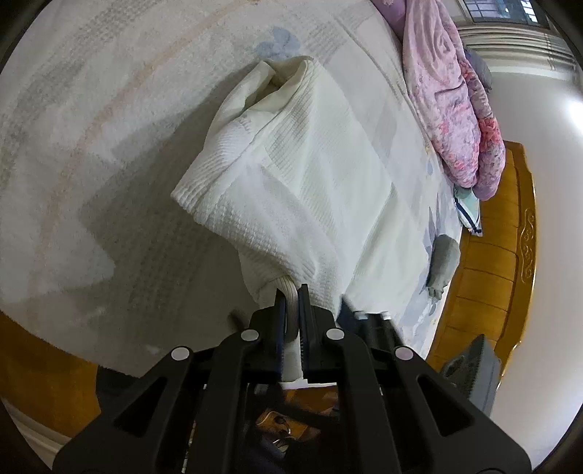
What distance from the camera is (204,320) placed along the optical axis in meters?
0.193

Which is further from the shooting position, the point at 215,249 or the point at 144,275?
the point at 215,249

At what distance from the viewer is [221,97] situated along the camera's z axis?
0.551ft

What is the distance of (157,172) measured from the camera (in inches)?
5.90

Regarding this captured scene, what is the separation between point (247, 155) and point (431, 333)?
46.07 inches

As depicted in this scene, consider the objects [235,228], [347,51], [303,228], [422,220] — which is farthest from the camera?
[422,220]

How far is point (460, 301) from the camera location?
2.963ft

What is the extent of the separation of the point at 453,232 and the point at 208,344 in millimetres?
1100

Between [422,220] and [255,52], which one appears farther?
[422,220]

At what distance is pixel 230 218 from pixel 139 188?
0.311 feet

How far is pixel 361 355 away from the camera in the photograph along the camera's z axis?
0.064 m

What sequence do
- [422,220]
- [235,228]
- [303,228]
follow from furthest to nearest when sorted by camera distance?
[422,220]
[303,228]
[235,228]

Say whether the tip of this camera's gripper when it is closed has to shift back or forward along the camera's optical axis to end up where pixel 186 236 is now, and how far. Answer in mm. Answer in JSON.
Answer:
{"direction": "forward", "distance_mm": 43}

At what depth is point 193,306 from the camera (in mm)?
184

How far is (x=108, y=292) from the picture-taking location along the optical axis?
0.441 feet

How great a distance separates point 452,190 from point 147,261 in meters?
1.112

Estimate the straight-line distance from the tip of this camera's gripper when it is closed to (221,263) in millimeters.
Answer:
92

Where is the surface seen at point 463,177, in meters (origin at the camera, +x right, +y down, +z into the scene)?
(0.666, -0.228, 0.651)

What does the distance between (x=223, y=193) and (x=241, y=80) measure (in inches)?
5.43

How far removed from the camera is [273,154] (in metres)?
0.145

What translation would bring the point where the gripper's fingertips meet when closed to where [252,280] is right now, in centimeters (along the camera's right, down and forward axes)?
(-2.3, -0.7, 0.4)

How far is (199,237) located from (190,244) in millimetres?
10

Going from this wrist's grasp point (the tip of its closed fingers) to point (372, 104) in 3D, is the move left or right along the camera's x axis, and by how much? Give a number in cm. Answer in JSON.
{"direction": "right", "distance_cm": 14.3}

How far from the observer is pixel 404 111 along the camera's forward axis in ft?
1.384

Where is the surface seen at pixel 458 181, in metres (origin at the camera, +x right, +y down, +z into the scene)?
(0.687, -0.226, 0.709)

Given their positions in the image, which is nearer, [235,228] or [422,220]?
[235,228]

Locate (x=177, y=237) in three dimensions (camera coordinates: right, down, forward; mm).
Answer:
(-93, 1, 168)
